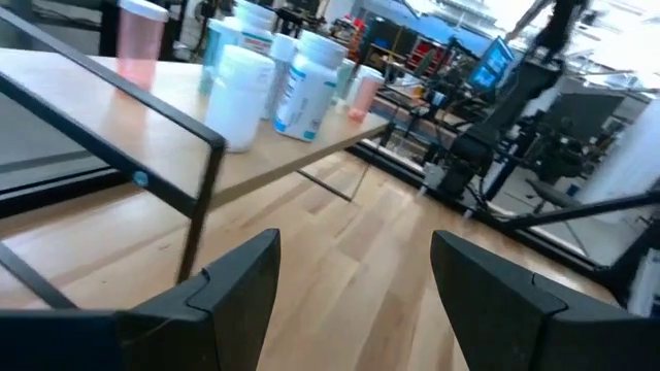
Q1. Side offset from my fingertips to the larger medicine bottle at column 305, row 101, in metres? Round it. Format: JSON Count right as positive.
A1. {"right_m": -0.03}

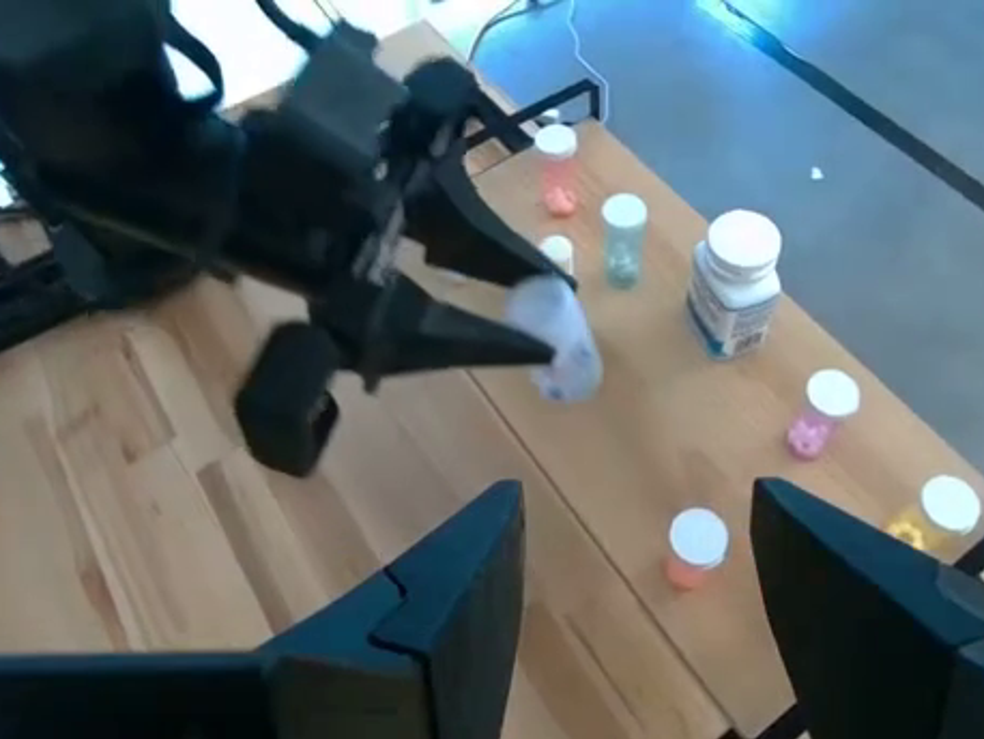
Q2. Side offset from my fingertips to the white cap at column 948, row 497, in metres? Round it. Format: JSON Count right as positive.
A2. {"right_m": 0.16}

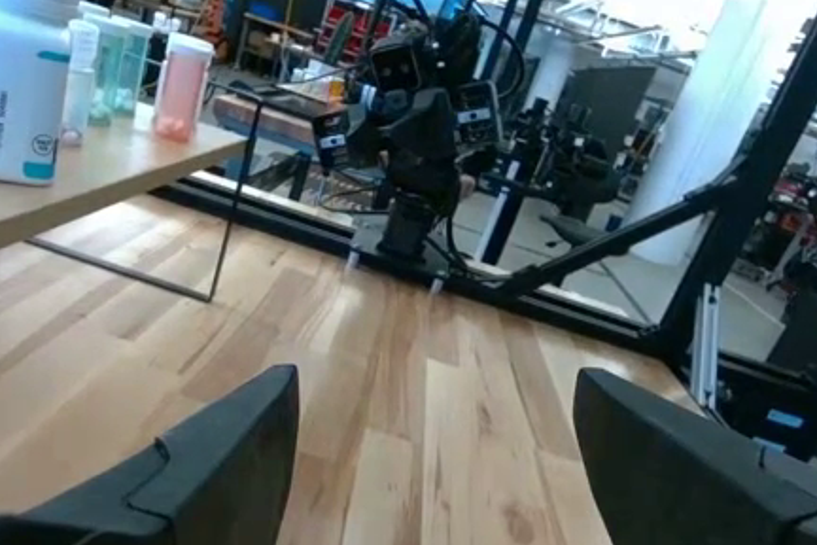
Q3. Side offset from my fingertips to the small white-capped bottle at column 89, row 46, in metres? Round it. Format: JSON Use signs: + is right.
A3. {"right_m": -0.17}

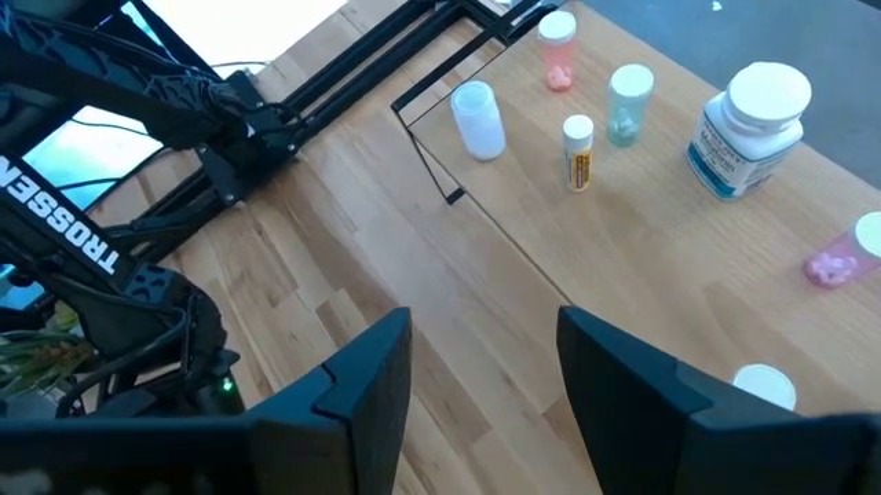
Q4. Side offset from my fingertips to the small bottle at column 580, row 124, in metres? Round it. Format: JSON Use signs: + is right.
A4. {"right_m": 0.07}

